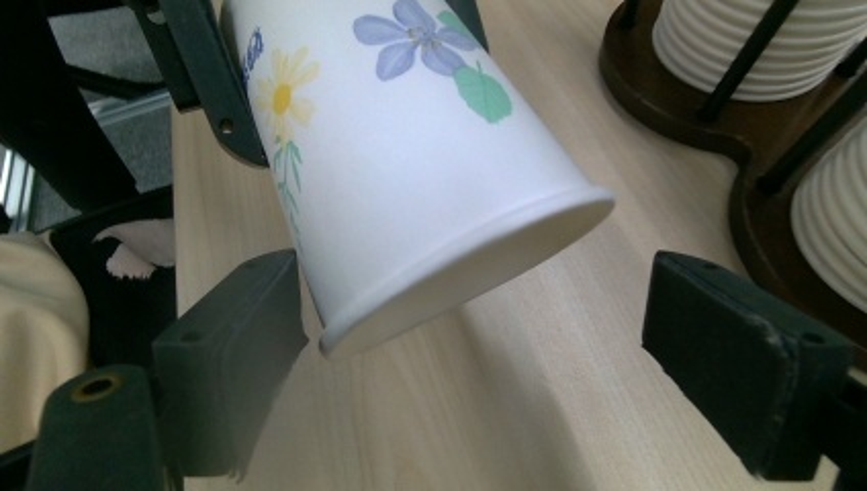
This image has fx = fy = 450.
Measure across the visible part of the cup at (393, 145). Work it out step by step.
Physical size ~ 4.9 cm
Edge pixels: (275, 182), (527, 104)
Size in the image = sqrt((527 - 275)**2 + (182 - 104)**2) = 264 px
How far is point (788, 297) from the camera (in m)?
0.145
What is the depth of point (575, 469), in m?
0.137
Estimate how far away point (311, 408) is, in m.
0.153
